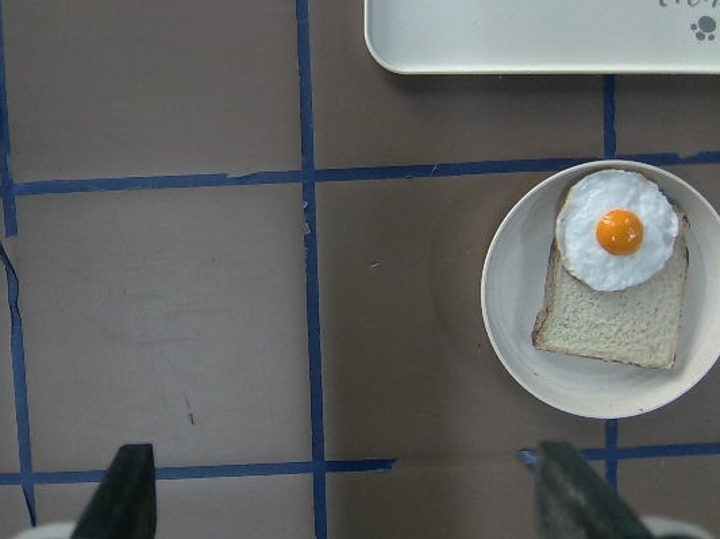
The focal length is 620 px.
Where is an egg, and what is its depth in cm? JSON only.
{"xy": [616, 224], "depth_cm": 46.6}
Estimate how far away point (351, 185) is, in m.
0.50
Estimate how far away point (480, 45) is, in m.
0.49
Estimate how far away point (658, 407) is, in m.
0.48
